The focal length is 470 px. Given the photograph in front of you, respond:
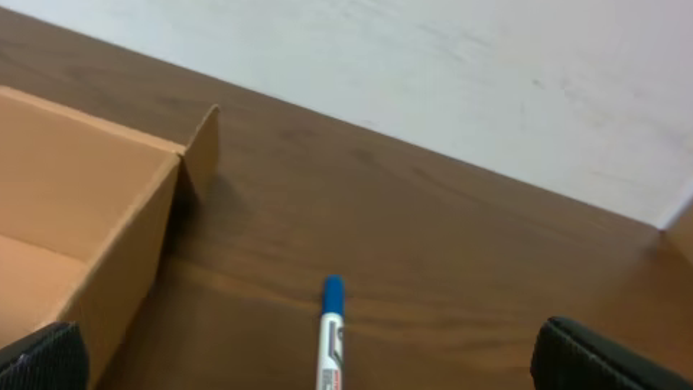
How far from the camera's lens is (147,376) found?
24.3 cm

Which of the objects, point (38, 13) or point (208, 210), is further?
point (38, 13)

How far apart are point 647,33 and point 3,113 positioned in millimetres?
613

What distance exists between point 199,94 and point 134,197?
0.953 ft

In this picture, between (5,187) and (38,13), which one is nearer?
(5,187)

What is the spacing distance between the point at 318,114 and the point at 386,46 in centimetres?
11.8

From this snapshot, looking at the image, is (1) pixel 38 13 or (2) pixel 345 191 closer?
(2) pixel 345 191

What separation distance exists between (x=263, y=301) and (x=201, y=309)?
44 mm

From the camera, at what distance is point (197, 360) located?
262 millimetres

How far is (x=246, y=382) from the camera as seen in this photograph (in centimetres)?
26.3

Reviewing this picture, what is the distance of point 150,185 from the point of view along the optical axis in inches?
8.55

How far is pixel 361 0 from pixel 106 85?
0.29m

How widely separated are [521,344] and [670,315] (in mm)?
227

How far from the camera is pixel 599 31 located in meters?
0.54

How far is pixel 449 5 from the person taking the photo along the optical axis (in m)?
0.52

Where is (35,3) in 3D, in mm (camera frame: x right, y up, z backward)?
(-370, 228, -519)

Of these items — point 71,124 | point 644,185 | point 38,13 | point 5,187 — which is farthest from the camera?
point 644,185

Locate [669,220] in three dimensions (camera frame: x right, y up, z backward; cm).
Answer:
(43.9, -3.4, -67.6)

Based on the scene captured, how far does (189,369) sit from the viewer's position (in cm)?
25.6

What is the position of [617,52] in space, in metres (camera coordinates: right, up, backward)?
(0.304, 0.161, -0.549)

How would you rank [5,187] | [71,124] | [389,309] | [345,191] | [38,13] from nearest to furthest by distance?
[71,124]
[5,187]
[389,309]
[345,191]
[38,13]

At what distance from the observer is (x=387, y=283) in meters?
0.38

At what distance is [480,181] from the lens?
1.981ft
